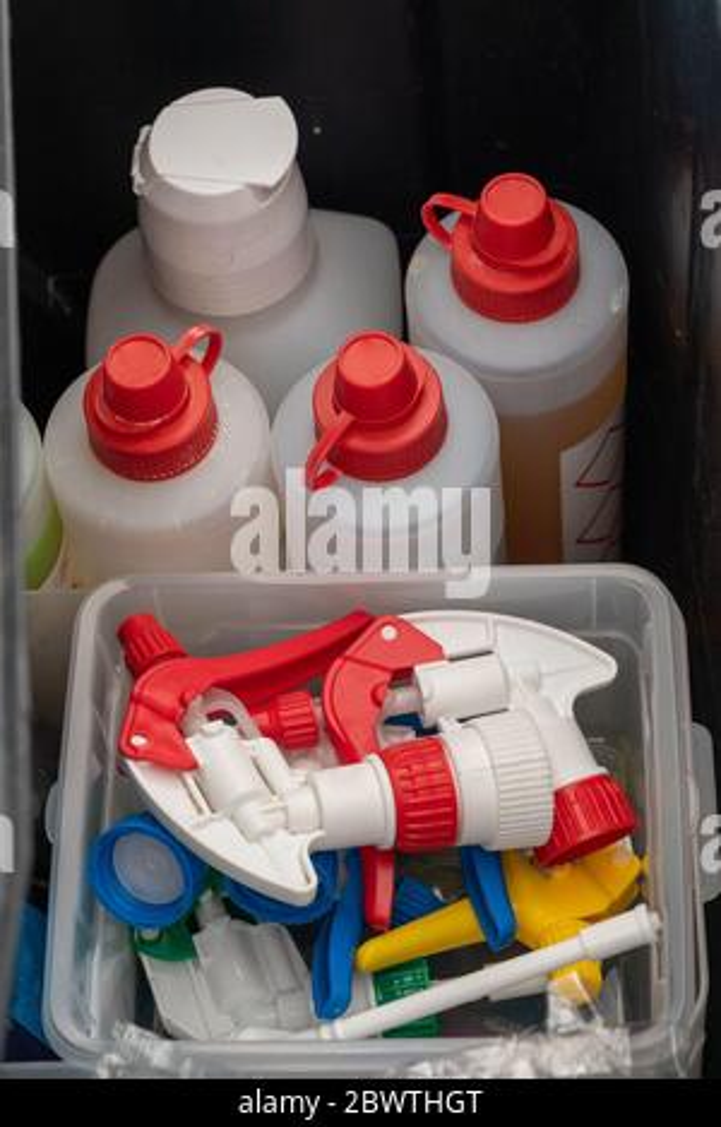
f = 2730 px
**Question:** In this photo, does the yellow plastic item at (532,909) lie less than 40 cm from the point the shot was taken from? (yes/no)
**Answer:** no

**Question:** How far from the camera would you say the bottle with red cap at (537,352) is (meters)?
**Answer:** 0.995 m

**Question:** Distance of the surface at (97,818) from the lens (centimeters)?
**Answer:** 92.2 cm

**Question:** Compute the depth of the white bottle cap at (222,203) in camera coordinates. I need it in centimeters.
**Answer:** 98.5 cm

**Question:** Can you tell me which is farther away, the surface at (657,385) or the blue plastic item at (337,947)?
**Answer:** the surface at (657,385)

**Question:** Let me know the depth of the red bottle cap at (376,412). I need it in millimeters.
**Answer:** 938 mm

